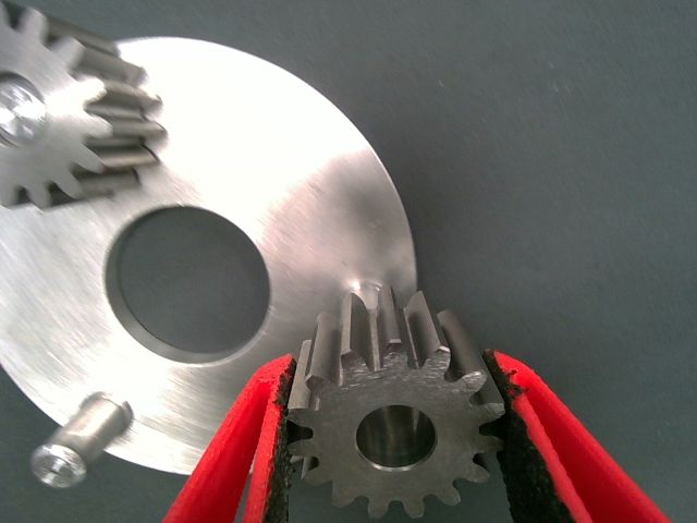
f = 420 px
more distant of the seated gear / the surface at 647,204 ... surface at 647,204
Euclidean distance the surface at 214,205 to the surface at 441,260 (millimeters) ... 70
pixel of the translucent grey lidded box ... no translucent grey lidded box in this image
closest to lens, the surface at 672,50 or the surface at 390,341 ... surface at 390,341
